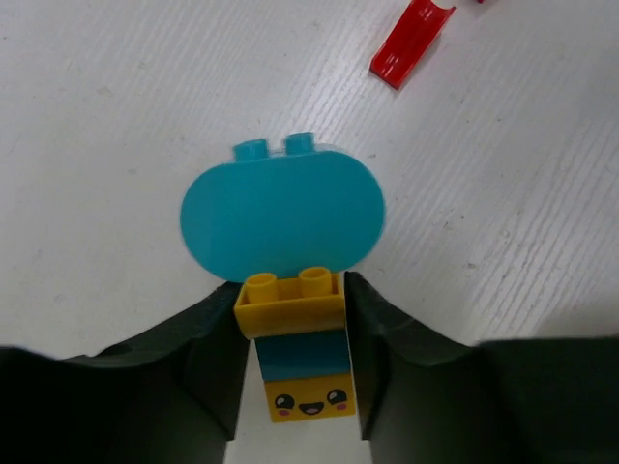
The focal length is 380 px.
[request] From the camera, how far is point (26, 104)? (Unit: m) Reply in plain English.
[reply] Point (26, 104) has a depth from the camera of 0.168 metres.
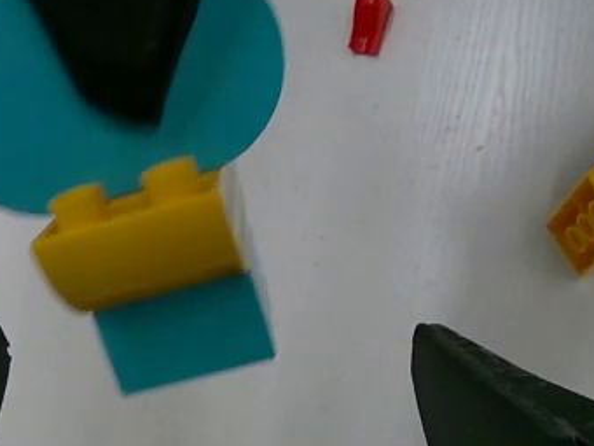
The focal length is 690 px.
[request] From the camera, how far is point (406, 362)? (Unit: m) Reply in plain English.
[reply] Point (406, 362) has a depth from the camera of 0.372 metres.
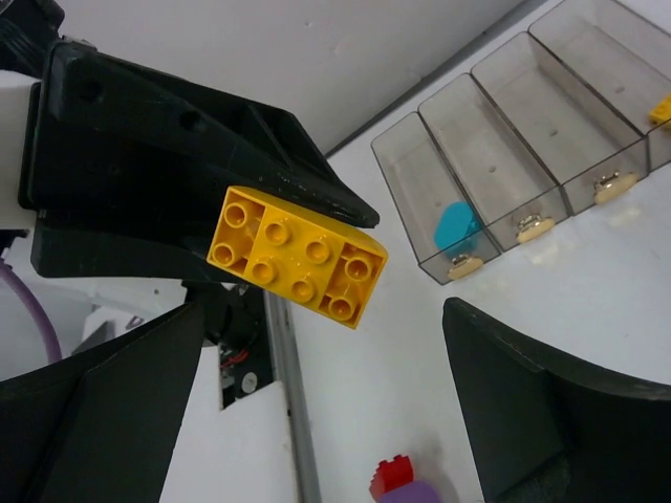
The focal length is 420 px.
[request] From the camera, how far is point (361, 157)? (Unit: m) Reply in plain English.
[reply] Point (361, 157) has a depth from the camera of 0.681 metres.
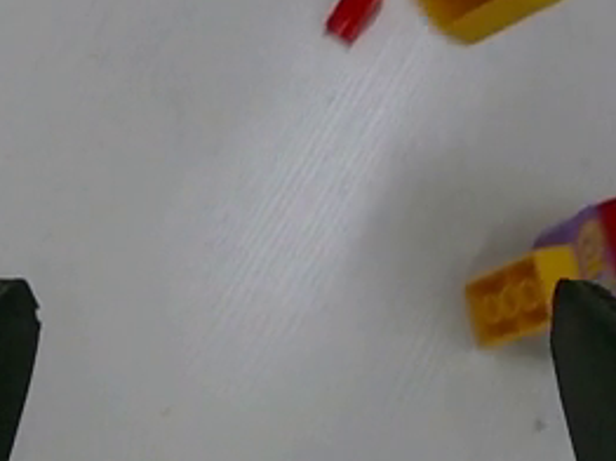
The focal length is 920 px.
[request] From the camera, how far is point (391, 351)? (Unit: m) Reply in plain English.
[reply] Point (391, 351) has a depth from the camera of 0.440 metres.
